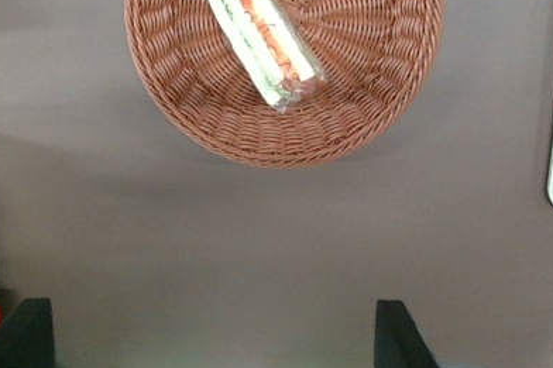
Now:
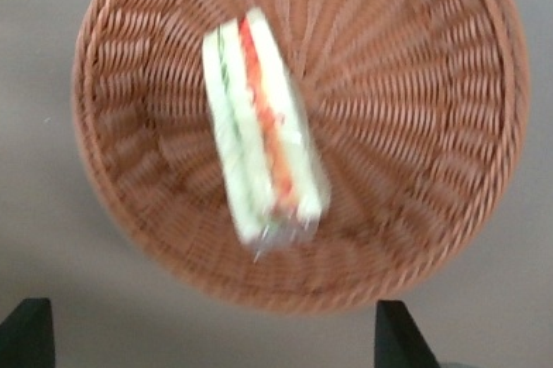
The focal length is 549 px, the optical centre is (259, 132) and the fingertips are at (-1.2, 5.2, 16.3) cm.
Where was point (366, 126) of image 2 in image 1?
[336, 17]
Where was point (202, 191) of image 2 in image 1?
[237, 101]
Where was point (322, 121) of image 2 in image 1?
[305, 24]
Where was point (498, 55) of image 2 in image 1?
out of view
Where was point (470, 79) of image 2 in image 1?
out of view
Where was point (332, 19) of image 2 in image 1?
out of view
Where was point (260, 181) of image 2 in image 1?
[271, 67]
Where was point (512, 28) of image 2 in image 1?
out of view
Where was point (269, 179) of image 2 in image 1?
[276, 64]
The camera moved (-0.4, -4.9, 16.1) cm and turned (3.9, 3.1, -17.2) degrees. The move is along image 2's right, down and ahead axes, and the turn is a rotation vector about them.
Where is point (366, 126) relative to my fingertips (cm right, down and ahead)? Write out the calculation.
Match in image 1: (336, 17)
Lens distortion: small
Corrected for the turn = (336, 17) rotated by (-3.9, -3.1, 17.2) degrees = (330, 79)
Parallax in y = 79 - 126 = -47 px
Pixels from centre = 79 - 132 = -53 px
Depth = (focal length * move down - pixels from centre * move ahead) / parallax = (549 * (-4.9) - (-53) * 16.1) / (-47) = (-2690.1 - (-853.3)) / (-47) = -1836.8 / (-47) = 39.1 cm
Right of the camera = (x - centre x) * depth / focal length = (366 - 259) * 39.1 / 549 = 7.6 cm
Down from the camera = (y - centre y) * depth / focal length = (126 - 132) * 39.1 / 549 = -0.4 cm
Offset = (right, down, depth) - fingertips = (7.6, -0.4, 39.1) - (-1.2, 5.2, 16.3) = (8.8, -5.6, 22.8) cm
Is that point where the fingertips would close? no
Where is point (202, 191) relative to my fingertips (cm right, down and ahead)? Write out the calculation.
Match in image 1: (237, 101)
Lens distortion: small
Corrected for the turn = (237, 101) rotated by (-3.9, -3.1, 17.2) degrees = (212, 128)
Parallax in y = 128 - 191 = -63 px
Pixels from centre = 128 - 132 = -4 px
Depth = (focal length * move down - pixels from centre * move ahead) / parallax = (549 * (-4.9) - (-4) * 16.1) / (-63) = (-2690.1 - (-64.4)) / (-63) = -2625.7 / (-63) = 41.7 cm
Right of the camera = (x - centre x) * depth / focal length = (202 - 259) * 41.7 / 549 = -4.3 cm
Down from the camera = (y - centre y) * depth / focal length = (191 - 132) * 41.7 / 549 = 4.5 cm
Offset = (right, down, depth) - fingertips = (-4.3, 4.5, 41.7) - (-1.2, 5.2, 16.3) = (-3.1, -0.7, 25.4) cm
Is that point where the fingertips would close? no
